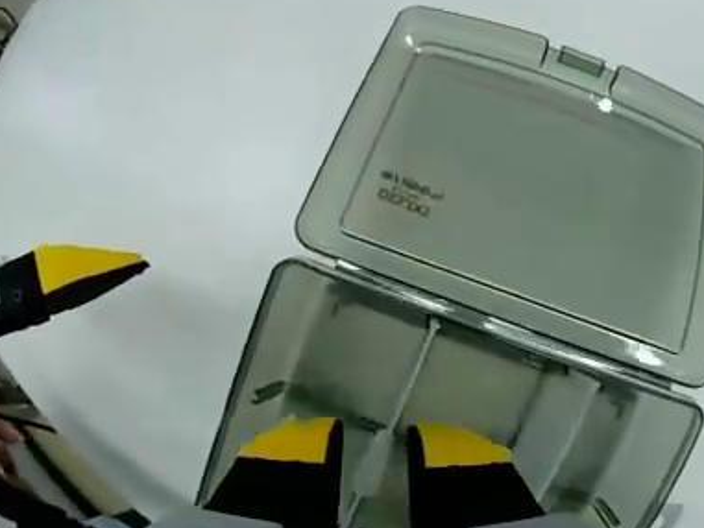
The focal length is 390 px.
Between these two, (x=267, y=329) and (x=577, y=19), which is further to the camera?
(x=577, y=19)

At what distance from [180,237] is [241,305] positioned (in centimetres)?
5.4

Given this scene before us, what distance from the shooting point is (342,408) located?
162mm

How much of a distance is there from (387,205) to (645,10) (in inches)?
7.94

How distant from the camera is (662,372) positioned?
0.099m

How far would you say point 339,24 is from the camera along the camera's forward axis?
0.614ft

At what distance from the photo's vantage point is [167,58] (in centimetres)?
21.9

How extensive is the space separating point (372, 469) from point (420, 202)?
115mm

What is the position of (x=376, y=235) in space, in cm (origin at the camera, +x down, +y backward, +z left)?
(-1.0, -13.7, -0.8)

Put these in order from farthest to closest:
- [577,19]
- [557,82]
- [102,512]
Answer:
[102,512], [577,19], [557,82]

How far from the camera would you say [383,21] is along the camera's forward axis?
0.181 meters

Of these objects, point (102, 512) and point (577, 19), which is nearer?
point (577, 19)

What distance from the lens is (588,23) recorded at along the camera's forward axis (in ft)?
0.497

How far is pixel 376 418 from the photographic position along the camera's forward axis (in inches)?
6.20

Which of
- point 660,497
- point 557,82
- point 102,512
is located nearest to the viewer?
point 660,497

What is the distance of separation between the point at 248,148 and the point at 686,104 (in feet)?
0.690

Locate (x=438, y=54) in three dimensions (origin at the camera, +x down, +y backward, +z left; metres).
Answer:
(-0.088, -0.145, -0.036)

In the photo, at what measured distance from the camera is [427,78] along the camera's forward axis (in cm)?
14.4

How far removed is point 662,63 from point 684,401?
6.73 inches

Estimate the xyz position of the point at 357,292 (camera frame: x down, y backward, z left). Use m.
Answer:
(0.012, -0.166, -0.002)

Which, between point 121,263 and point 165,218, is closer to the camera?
point 121,263

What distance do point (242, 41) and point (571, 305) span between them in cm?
22.2

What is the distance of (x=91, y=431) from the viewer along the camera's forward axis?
0.202m
